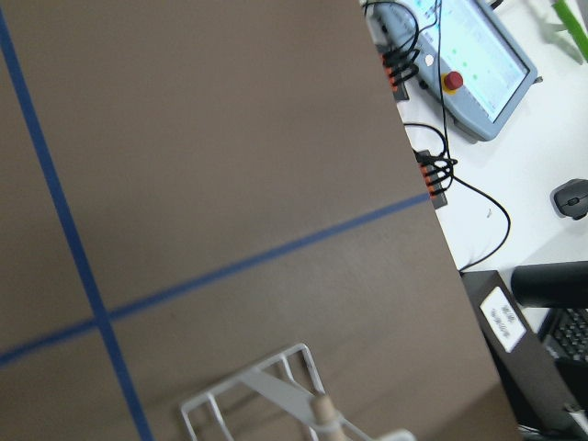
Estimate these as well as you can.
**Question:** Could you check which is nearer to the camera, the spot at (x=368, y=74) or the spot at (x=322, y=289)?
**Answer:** spot at (x=322, y=289)

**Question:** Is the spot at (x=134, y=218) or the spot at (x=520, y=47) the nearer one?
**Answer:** spot at (x=134, y=218)

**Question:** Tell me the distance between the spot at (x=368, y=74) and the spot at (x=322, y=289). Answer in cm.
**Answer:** 27.6

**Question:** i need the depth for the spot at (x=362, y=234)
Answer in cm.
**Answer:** 49.2

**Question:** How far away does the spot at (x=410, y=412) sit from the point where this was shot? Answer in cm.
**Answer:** 47.9

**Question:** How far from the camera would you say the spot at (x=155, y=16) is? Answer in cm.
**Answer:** 43.3

